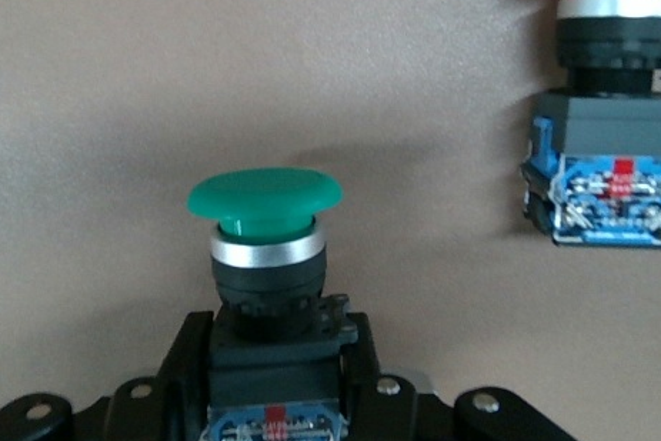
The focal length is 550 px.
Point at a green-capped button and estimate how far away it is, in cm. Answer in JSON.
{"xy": [270, 203], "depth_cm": 12.9}
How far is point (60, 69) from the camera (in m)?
0.173
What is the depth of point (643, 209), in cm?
14.0
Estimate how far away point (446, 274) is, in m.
0.172
